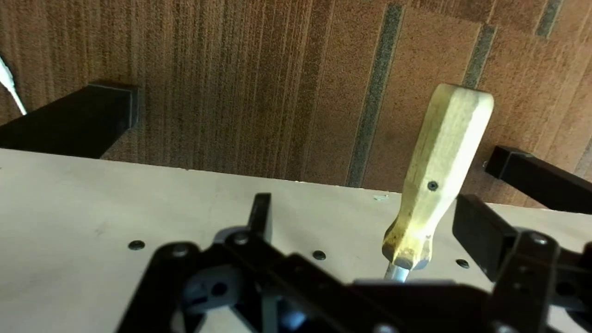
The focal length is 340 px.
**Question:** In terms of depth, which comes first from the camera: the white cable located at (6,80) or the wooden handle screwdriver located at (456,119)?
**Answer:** wooden handle screwdriver

